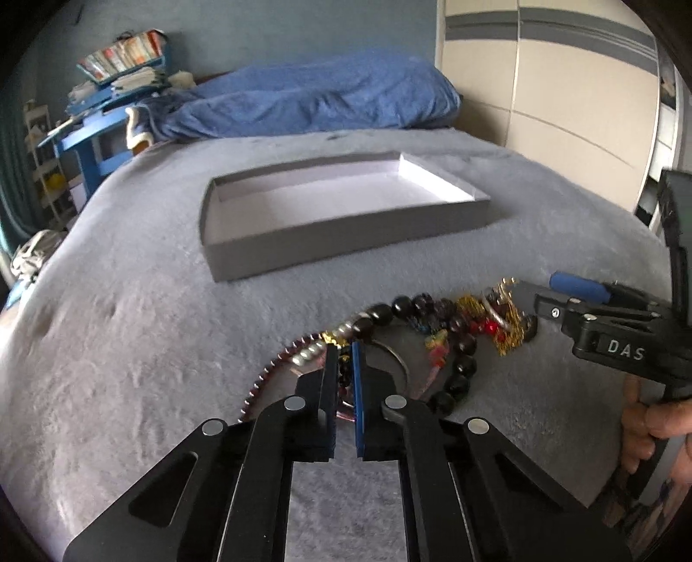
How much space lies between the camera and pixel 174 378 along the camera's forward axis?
0.130 metres

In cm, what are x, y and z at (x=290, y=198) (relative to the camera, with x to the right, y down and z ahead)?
(-6.9, -11.0, 31.8)

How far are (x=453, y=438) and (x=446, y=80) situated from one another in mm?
1344

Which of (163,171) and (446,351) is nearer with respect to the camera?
(446,351)

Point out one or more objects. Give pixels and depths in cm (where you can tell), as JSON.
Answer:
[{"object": "thin dark-red bead string", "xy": [268, 368]}, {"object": "small black bead bracelet", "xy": [344, 374]}, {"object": "beige wardrobe", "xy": [562, 87]}, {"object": "blue duvet", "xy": [312, 104], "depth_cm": 84.3}, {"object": "empty grey box", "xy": [342, 242], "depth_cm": 21.3}]

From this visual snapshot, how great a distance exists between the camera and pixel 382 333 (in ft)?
0.536

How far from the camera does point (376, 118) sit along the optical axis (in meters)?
0.896

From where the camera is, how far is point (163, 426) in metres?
0.105

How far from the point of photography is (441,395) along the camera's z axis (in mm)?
120

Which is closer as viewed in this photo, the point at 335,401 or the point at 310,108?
the point at 335,401

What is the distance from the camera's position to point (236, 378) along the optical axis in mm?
135

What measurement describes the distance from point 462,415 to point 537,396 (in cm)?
5.4

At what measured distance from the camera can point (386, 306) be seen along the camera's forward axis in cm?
16.5

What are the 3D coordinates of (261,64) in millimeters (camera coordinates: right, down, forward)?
(-541, -1414, 1194)

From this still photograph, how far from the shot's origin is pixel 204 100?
29.90 inches

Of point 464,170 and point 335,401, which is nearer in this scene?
point 335,401

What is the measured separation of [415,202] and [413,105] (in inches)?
32.97

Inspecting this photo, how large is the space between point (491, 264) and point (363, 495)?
0.215 m
